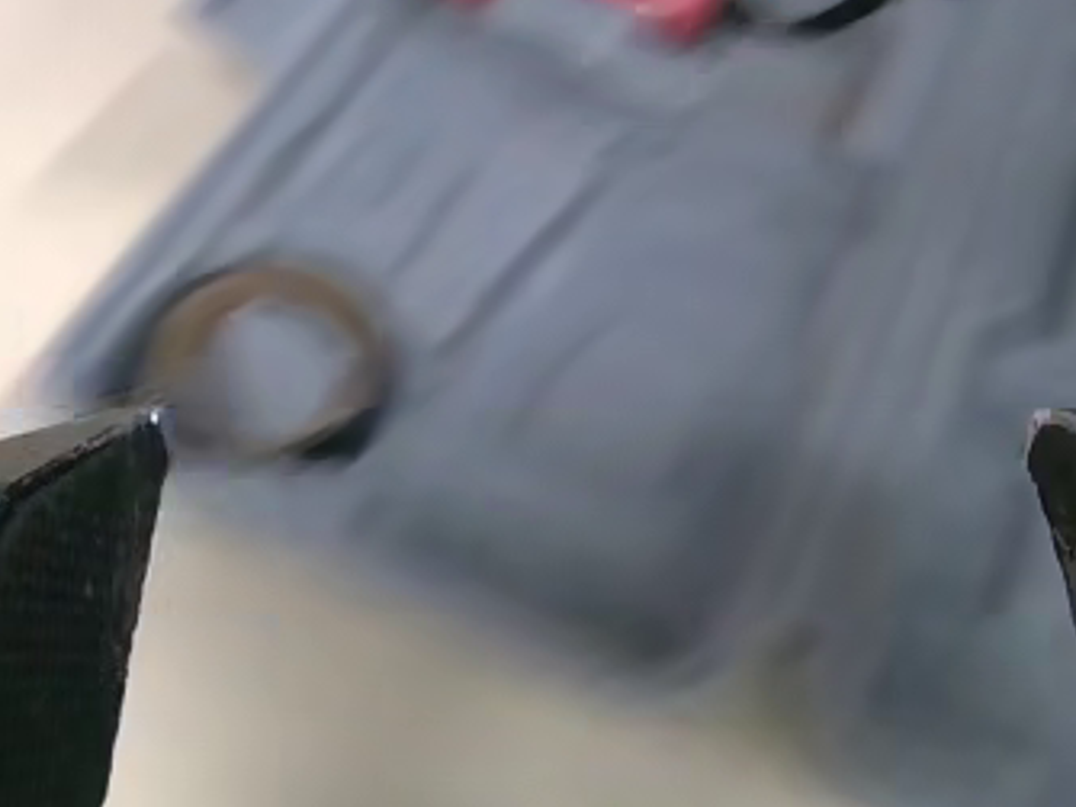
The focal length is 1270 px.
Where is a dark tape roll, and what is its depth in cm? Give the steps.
Location: (187, 323)
Opposite edges: (142, 361), (396, 361)
Apparent span = 396 - 142 = 254 px
Physical span ≈ 4.4 cm
Distance = focal length * physical span / apparent span = 1270 * 4.4 / 254 = 22.0 cm
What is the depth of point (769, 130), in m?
0.25
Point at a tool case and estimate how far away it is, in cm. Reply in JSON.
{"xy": [737, 300], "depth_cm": 22.4}
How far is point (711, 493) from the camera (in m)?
0.20
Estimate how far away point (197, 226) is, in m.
0.23
